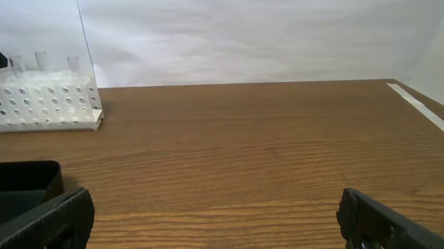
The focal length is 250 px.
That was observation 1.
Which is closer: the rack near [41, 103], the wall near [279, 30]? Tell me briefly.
the rack
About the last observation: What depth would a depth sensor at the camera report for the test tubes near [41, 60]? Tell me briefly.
Looks like 541 mm.
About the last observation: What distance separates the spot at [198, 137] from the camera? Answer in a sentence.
The depth is 435 mm.
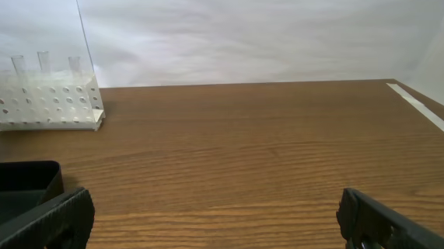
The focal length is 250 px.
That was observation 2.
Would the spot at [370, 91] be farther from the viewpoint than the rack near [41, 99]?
Yes.
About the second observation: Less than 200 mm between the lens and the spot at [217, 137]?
No.
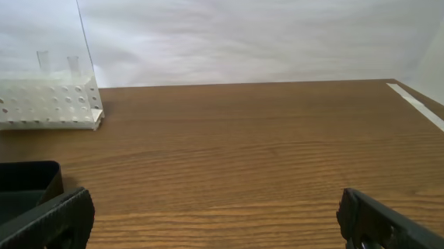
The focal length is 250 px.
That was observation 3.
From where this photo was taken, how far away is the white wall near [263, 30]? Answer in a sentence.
The camera is 569 mm from the white wall near [263, 30].
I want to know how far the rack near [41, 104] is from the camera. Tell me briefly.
Around 418 mm.
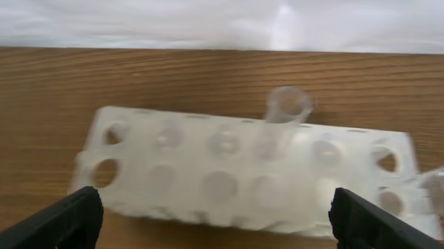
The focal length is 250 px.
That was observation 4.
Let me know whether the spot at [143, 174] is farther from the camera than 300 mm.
No.
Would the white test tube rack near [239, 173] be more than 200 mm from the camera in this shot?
No.
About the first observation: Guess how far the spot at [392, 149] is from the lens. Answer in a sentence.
It's 421 mm away.
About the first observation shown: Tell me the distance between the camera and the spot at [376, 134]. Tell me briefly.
Estimated at 457 mm.
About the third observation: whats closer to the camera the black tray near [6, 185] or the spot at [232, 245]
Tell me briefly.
Going with the spot at [232, 245].
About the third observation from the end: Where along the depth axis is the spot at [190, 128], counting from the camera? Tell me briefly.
Maybe 458 mm.
